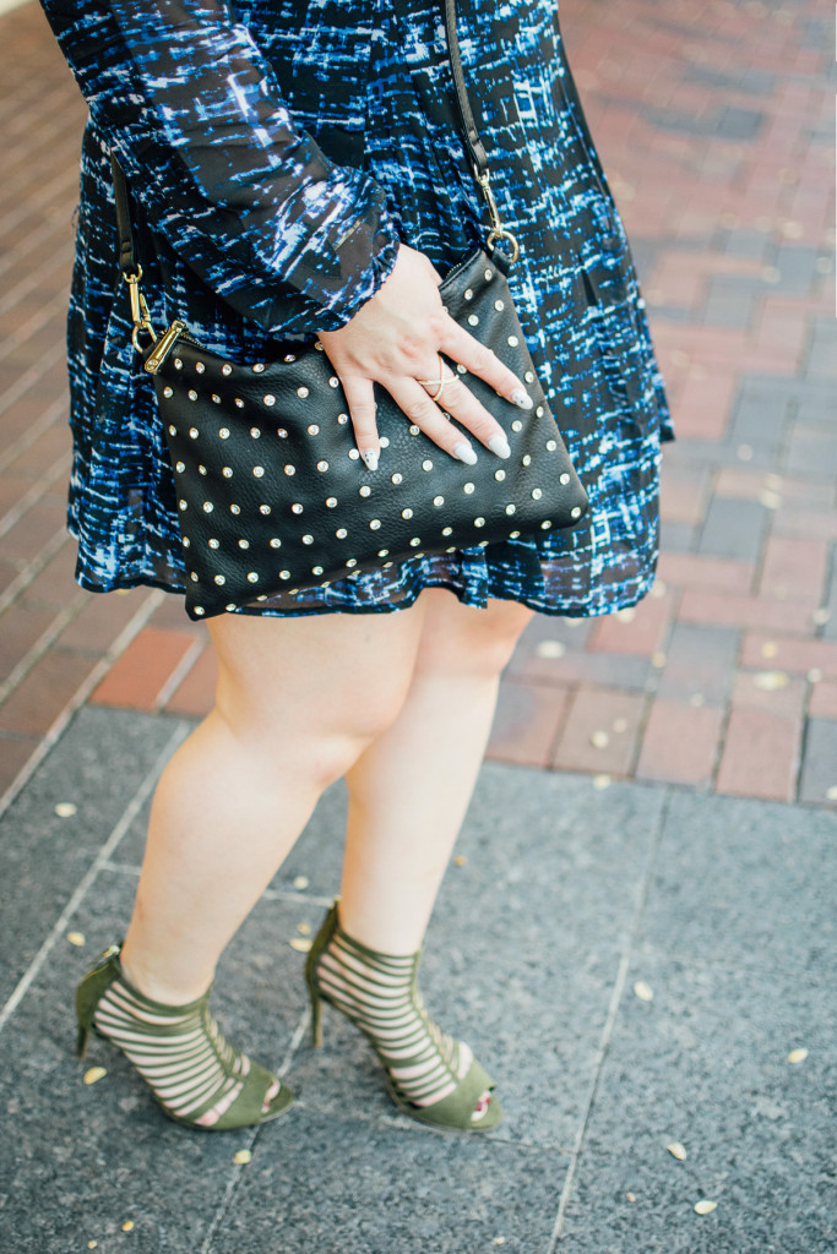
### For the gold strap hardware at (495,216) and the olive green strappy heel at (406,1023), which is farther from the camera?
olive green strappy heel

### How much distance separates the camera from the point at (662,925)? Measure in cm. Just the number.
188

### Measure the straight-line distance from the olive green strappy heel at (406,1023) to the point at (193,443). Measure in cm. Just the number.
61

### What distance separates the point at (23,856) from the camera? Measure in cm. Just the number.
197

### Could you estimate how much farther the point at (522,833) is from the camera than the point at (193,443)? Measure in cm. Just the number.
71

